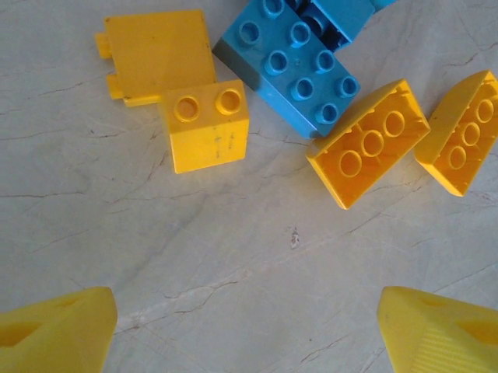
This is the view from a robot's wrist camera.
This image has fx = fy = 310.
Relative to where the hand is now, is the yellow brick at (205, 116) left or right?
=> Left
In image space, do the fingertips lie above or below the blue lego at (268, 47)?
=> Below
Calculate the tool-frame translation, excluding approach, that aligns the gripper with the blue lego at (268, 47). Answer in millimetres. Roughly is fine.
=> Right: 10 mm; up: 69 mm
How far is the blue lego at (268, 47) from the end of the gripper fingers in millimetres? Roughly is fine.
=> 101 mm
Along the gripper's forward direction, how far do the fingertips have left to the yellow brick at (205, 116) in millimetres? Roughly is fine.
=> 45 mm
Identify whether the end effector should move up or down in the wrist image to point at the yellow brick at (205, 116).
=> Up
